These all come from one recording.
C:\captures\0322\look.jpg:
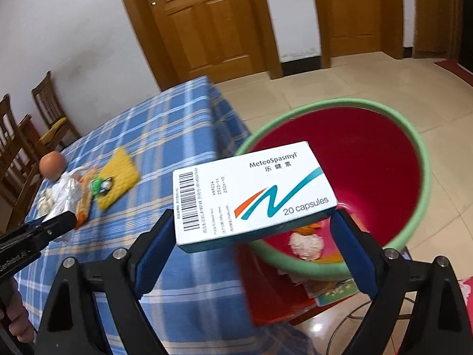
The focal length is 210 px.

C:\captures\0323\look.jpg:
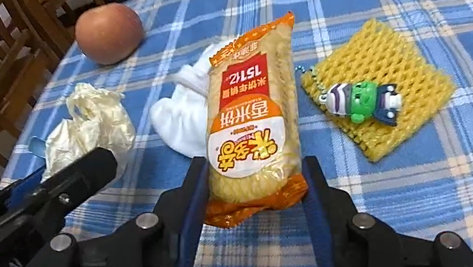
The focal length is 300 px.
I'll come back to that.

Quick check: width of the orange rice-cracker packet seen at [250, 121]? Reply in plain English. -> Close to 1.5 inches.
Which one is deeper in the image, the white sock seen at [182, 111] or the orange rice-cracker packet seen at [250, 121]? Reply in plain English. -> I'd go with the white sock.
